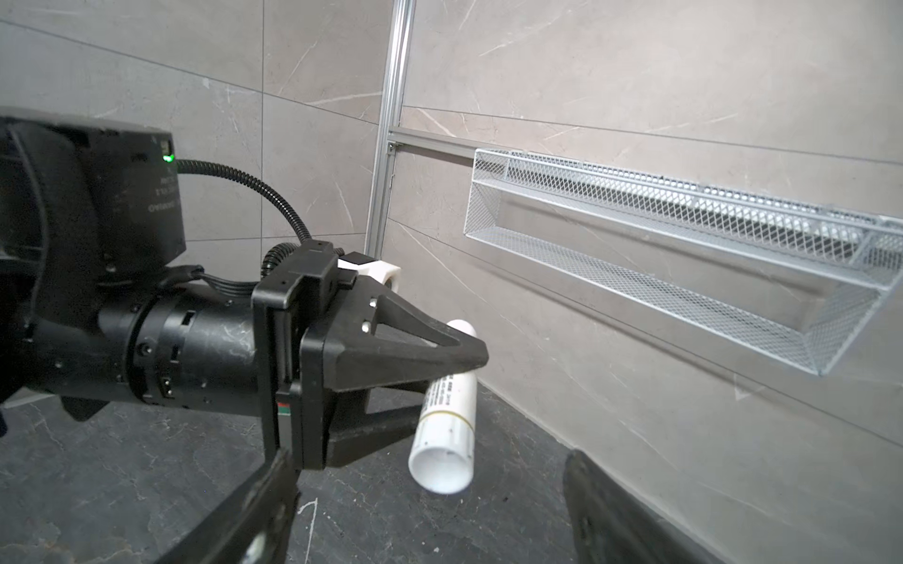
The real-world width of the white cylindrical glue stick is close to 2 cm.
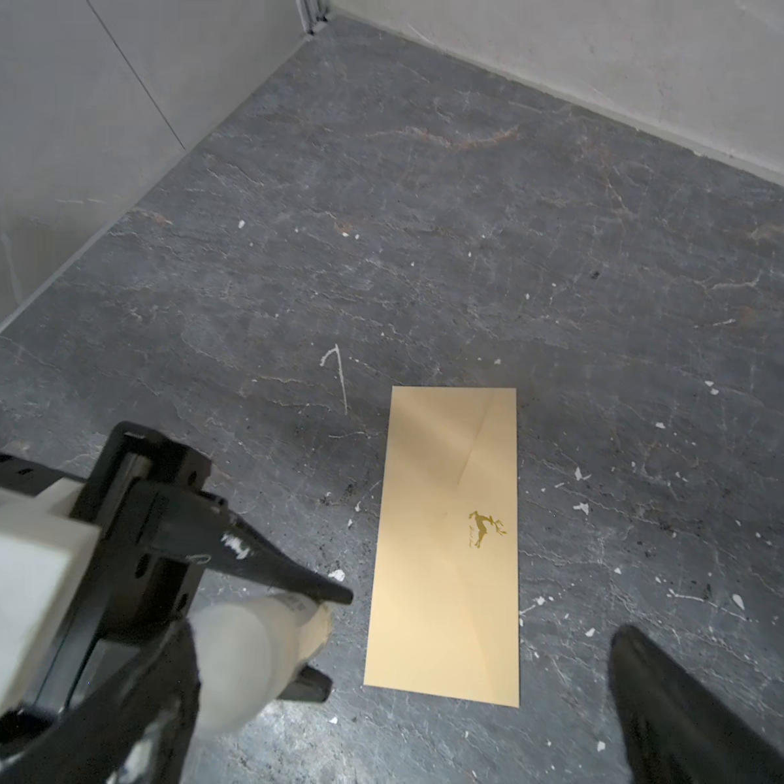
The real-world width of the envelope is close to 11 cm.
